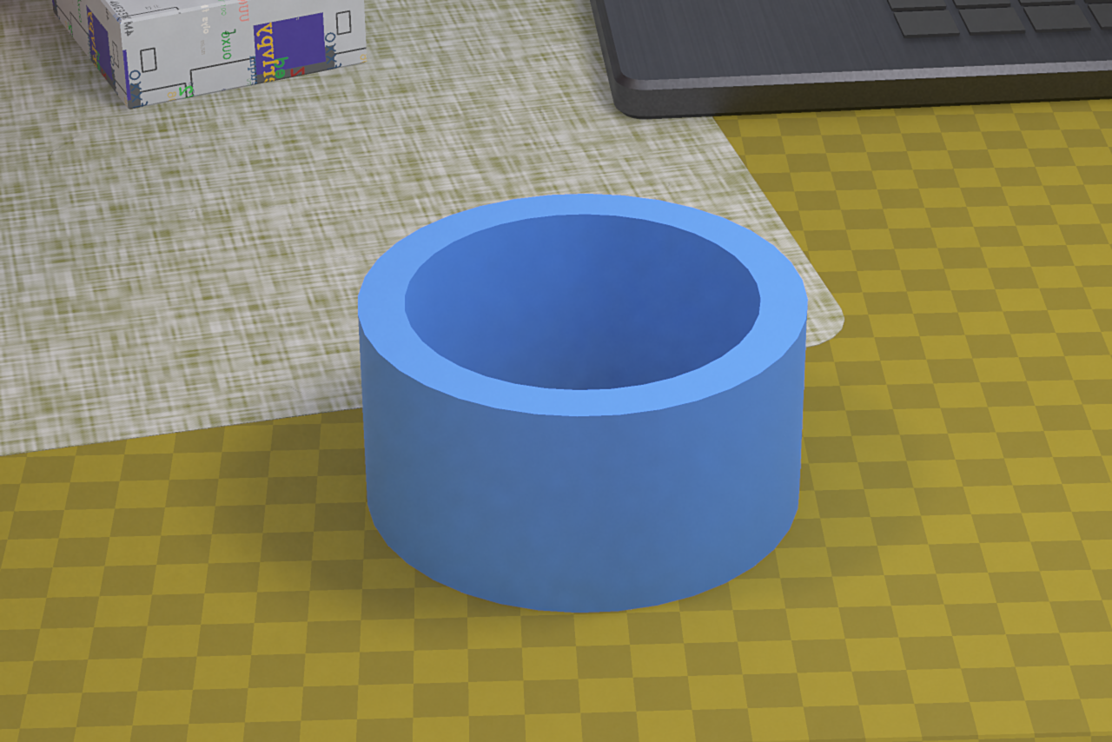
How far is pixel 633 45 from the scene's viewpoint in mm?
799

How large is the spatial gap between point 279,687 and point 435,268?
107mm

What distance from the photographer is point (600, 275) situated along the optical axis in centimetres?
64.3

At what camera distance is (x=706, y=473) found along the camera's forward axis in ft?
1.893

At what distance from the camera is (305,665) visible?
1.876 ft

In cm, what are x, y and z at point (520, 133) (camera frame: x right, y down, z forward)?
(-1.0, -6.6, 77.9)

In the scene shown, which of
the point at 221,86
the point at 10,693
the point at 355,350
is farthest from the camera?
the point at 221,86

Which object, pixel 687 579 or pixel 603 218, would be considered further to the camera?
pixel 603 218

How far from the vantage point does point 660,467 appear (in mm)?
571

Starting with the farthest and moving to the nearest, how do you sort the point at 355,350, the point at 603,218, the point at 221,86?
1. the point at 221,86
2. the point at 355,350
3. the point at 603,218

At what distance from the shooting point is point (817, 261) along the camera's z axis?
0.715 m

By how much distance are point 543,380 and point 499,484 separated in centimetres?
8.6

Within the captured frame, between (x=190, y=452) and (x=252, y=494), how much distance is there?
24mm

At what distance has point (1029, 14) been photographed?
0.813 meters

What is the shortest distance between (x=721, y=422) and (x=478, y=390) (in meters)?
0.050

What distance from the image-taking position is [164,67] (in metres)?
0.791

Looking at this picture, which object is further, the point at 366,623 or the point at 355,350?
the point at 355,350

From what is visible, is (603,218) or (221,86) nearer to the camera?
(603,218)

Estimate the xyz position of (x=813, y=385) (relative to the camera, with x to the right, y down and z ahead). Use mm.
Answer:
(61, 3, 664)

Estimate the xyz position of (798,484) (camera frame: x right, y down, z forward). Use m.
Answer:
(0.053, 0.025, 0.615)

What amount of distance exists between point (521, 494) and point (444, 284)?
72mm

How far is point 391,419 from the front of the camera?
58.7cm

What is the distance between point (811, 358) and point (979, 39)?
0.548ft
